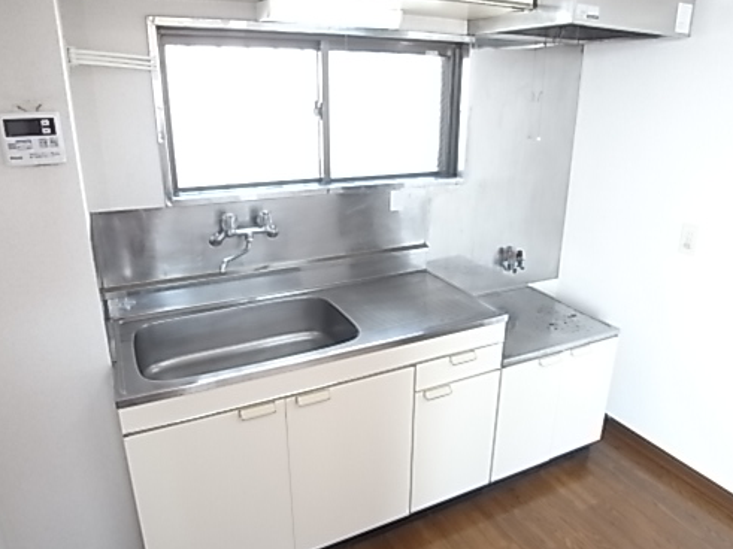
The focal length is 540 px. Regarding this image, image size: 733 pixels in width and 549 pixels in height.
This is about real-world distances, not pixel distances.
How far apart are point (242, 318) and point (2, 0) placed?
1162 millimetres

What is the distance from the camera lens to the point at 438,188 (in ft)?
7.57

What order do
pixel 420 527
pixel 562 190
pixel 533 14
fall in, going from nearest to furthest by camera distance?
pixel 533 14
pixel 420 527
pixel 562 190

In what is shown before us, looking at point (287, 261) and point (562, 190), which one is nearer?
point (287, 261)

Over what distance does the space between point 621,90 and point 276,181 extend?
5.09 feet

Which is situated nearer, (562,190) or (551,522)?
(551,522)

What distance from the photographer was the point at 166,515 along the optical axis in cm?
158

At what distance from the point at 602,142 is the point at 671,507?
1.60 metres

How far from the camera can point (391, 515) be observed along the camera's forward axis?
6.43 feet

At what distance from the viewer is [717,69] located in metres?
1.92

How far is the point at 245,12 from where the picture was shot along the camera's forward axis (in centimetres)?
176

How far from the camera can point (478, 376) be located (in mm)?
1960

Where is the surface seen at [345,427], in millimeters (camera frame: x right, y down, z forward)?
(-65, 491, 1747)

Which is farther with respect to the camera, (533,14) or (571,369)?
(571,369)

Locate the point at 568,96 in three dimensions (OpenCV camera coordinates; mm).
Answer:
(952, -842, 2476)

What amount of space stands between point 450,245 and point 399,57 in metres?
0.83

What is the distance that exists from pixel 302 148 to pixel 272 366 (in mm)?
905

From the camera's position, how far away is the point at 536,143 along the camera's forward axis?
2481mm

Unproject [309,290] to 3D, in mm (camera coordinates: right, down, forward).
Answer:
(-219, 61, 2123)

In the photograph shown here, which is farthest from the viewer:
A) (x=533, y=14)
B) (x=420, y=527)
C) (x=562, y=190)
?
(x=562, y=190)

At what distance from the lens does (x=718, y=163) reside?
6.47ft

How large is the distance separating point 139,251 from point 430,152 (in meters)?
1.25

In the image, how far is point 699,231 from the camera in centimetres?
208
